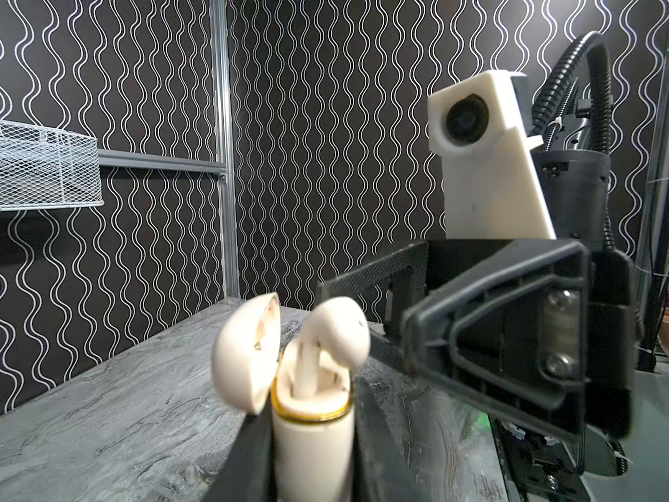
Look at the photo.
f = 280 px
Query: The cream plastic charging case @ (x=248, y=340) — left of the gripper or not? Yes or no?
Result: Yes.
Query: The gripper needs to line up with the earbud @ (x=334, y=328); what side-to-side move does that take? Answer in mm.
Result: Right by 5 mm.
Query: Camera-to-earbud @ (x=334, y=328) range? Answer in mm.
Result: About 69 mm.
